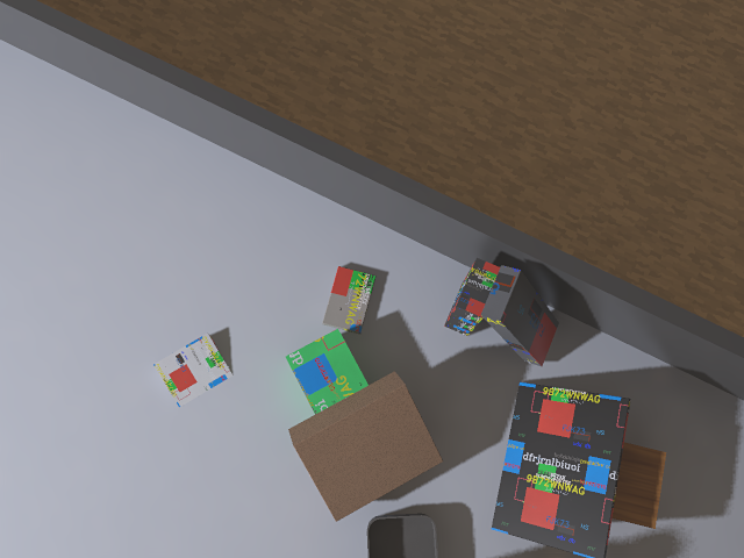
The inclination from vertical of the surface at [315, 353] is 90 degrees.
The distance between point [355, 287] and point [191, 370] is 8.6 inches.
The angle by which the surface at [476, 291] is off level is 0 degrees.
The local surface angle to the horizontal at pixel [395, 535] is 0 degrees.
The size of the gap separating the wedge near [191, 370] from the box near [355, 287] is 4.8 inches.
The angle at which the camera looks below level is 77 degrees.
